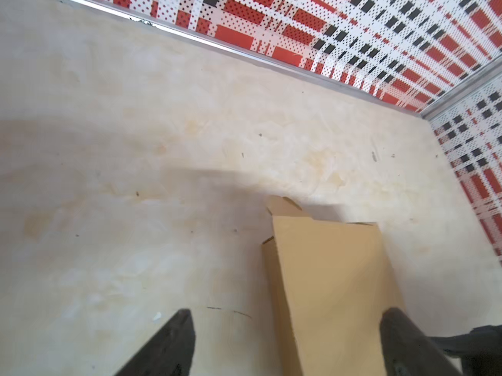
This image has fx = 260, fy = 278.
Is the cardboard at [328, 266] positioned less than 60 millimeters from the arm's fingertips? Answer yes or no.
No
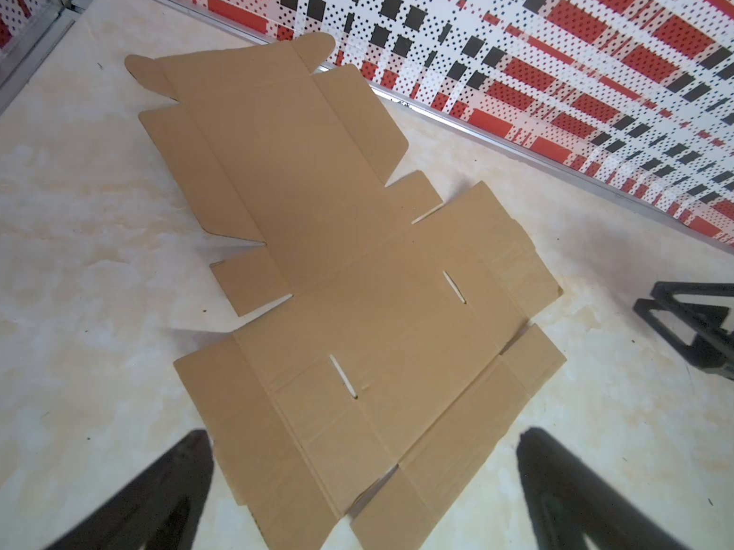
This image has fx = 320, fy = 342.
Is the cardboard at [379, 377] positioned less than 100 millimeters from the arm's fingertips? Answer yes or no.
No
